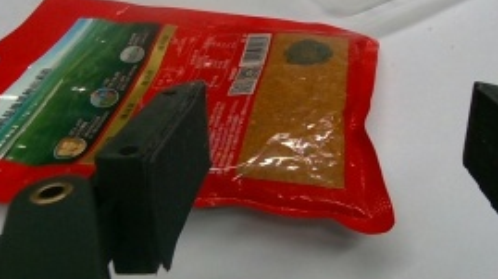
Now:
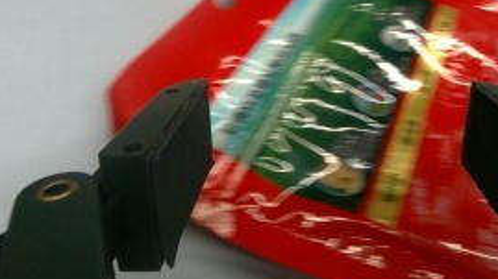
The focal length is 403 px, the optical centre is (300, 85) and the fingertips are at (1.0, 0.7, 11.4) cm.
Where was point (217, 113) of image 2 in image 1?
out of view
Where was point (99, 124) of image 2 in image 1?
out of view
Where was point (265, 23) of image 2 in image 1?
[24, 67]
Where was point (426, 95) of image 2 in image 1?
[145, 85]
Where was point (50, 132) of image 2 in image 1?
out of view
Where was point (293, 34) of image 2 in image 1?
[47, 69]
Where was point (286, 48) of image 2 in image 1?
[38, 80]
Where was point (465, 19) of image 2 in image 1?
[183, 30]
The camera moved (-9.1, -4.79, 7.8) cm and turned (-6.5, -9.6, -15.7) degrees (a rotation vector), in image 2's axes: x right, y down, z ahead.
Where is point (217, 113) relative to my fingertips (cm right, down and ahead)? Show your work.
In image 1: out of view, so can't triangulate
Depth ≈ 13.5 cm
Right of the camera = (x - centre x) * depth / focal length = (217 - 300) * 13.5 / 403 = -2.8 cm
Down from the camera = (y - centre y) * depth / focal length = (113 - 85) * 13.5 / 403 = 0.9 cm
From the fingertips = (right, down, depth) - fingertips = (-2.8, 0.9, 13.5) - (1.0, 0.7, 11.4) = (-3.8, 0.2, 2.1) cm
Between the fingers? no
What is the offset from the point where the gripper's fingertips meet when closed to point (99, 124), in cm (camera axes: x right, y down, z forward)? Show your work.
In image 1: out of view, so can't triangulate
Depth ≈ 13.5 cm
Right of the camera = (x - centre x) * depth / focal length = (99 - 300) * 13.5 / 403 = -6.7 cm
Down from the camera = (y - centre y) * depth / focal length = (124 - 85) * 13.5 / 403 = 1.3 cm
From the fingertips = (right, down, depth) - fingertips = (-6.7, 1.3, 13.5) - (1.0, 0.7, 11.4) = (-7.7, 0.6, 2.1) cm
Between the fingers? no
